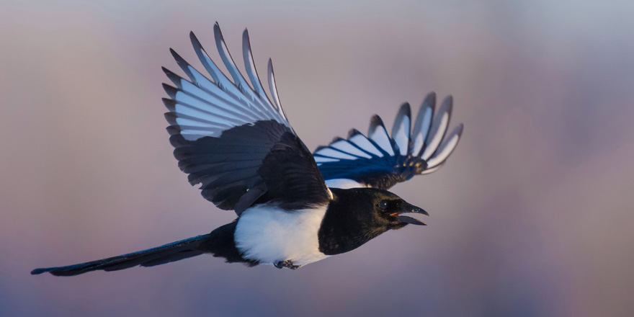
Operator: How far does the camera sit from the bird in flight, in cm? Round it.
Robot: It's 101 centimetres away.
Operator: Is it more than 300 centimetres from the camera to the spot at (x=223, y=127)?
Robot: no
Operator: Quick one: depth of the spot at (x=264, y=135), in cm? Round it.
Robot: Roughly 100 centimetres.
Operator: I'd like the distance from the camera to the spot at (x=274, y=145). Report lengths in cm. Round it.
Robot: Depth: 100 centimetres.
Operator: Please tell me the depth of the spot at (x=210, y=156) as seen from the camera. Report lengths in cm. Round it.
Robot: It's 104 centimetres away.
Operator: How distant is the bird in flight seen at (x=284, y=170) from the spot at (x=274, y=145), in cm? Round it.
Robot: Just about 3 centimetres.
Operator: If you measured straight from the spot at (x=210, y=156) to the spot at (x=264, y=135) with a ruler, what would you get, in cm? Round it.
Robot: roughly 8 centimetres
